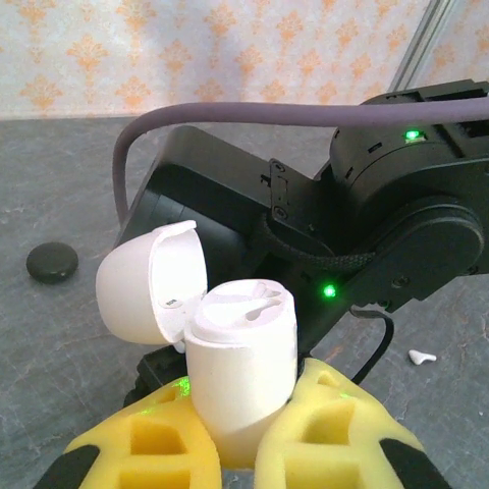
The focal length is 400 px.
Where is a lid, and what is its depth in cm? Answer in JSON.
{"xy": [148, 280], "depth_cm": 6.8}
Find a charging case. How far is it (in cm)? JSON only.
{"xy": [240, 346], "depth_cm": 6.6}
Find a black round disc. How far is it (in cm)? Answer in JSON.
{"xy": [52, 263], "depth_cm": 40.3}
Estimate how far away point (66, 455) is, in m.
0.061
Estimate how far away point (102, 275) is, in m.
0.072
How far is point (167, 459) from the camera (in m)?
0.060
